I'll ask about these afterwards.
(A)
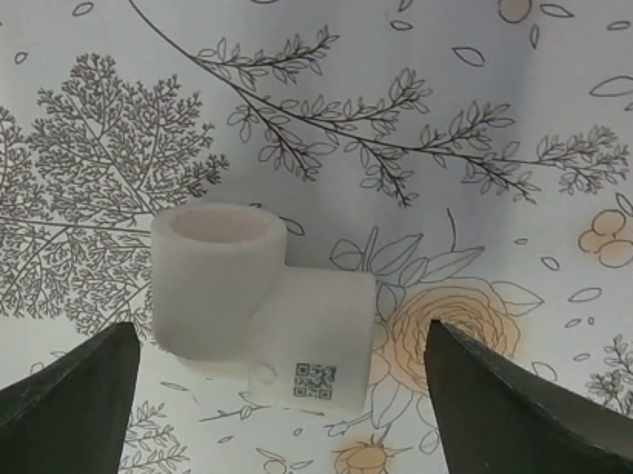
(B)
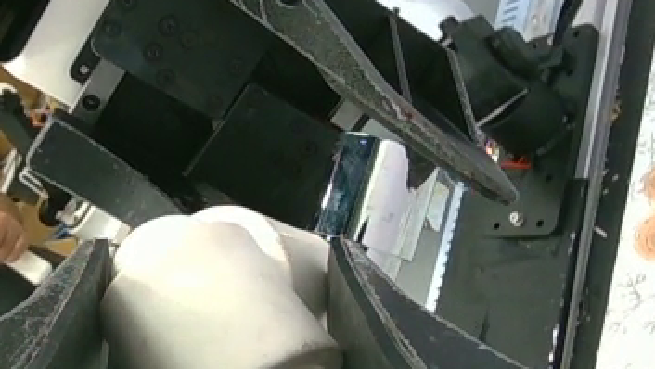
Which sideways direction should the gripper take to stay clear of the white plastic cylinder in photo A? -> right
